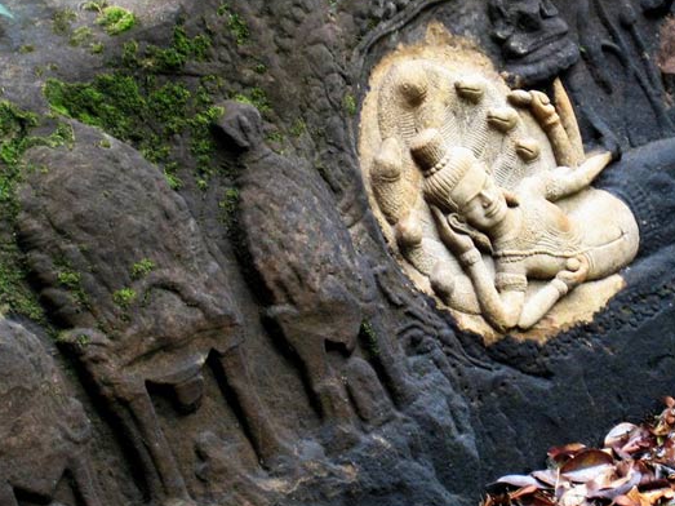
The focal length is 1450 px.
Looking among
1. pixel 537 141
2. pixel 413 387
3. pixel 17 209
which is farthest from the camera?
pixel 537 141

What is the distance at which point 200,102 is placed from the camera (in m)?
4.00

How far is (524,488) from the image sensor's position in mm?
4418

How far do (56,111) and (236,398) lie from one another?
882 millimetres

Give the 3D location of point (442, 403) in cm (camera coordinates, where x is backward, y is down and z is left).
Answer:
(-427, 44, -31)

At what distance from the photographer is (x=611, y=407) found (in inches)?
187

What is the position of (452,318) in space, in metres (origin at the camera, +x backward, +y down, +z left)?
(-4.44, 0.20, -0.35)

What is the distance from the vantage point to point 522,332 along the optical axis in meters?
4.58

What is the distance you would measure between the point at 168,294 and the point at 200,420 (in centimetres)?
35

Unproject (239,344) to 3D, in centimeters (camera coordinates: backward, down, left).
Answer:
(-387, 24, 26)

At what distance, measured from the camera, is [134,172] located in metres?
3.78

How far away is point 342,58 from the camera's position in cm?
437

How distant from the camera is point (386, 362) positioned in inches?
165

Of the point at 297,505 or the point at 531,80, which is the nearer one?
the point at 297,505

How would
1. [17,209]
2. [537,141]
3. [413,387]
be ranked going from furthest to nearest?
[537,141] > [413,387] > [17,209]

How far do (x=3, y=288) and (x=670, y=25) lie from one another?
120 inches

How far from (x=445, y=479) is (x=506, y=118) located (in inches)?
50.0

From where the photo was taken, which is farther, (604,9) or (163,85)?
(604,9)

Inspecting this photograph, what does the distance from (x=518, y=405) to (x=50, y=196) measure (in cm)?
168

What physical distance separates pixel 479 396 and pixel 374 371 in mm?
430

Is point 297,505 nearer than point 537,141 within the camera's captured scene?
Yes

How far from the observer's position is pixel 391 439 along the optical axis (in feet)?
13.5

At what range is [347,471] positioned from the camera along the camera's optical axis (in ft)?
13.2
